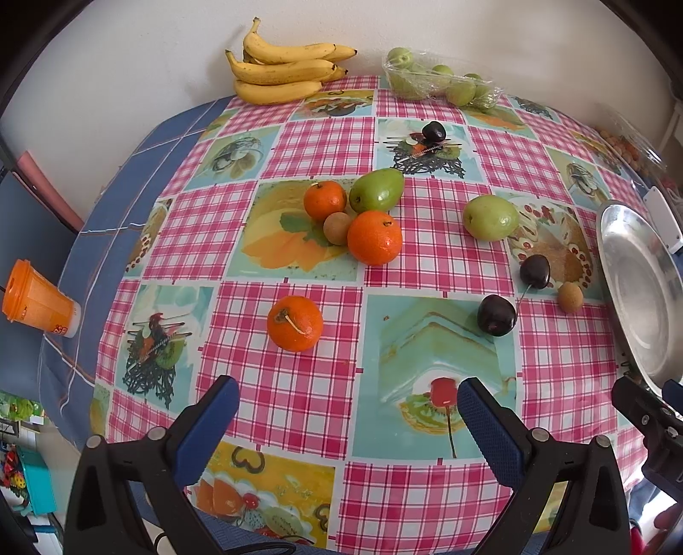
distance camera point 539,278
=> 16.8cm.
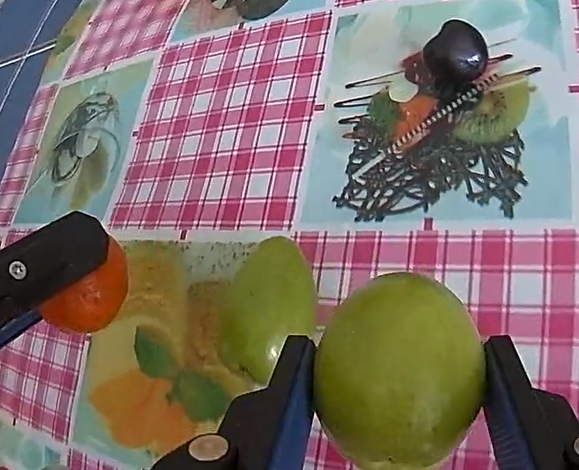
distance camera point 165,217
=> 27.5cm.
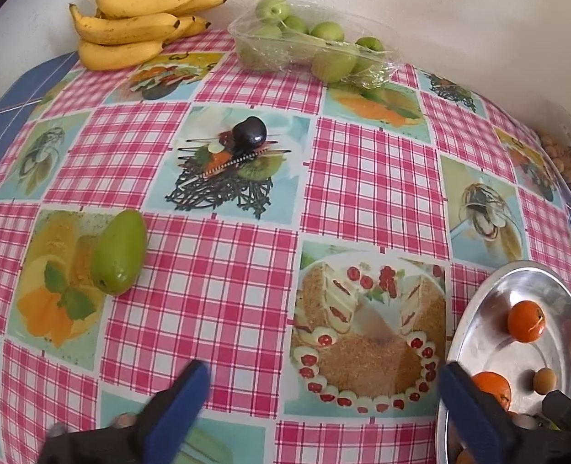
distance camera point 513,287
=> 17.7cm.
